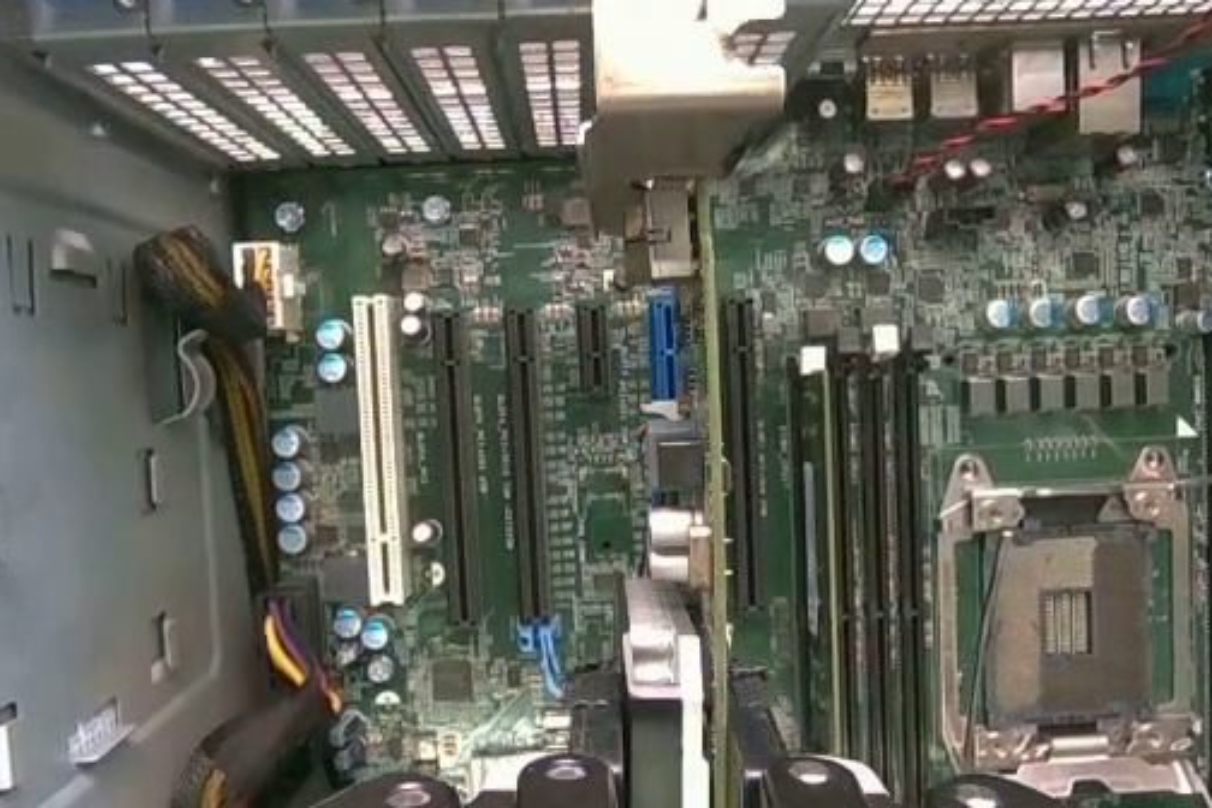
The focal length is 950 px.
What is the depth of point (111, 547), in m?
0.197
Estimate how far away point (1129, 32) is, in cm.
24.3
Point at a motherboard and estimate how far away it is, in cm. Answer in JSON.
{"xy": [544, 429], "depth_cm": 27.3}
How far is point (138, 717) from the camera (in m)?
0.204
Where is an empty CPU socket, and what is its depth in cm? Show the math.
Location: (1068, 621)
Edges: (1061, 483), (1072, 752)
Size in the image = √((1072 - 1061)² + (752 - 483)²) = 269 px
Actual size ≈ 8.1 cm
Distance = focal length × actual size / size in the image = 950 × 8.1 / 269 = 28.6 cm
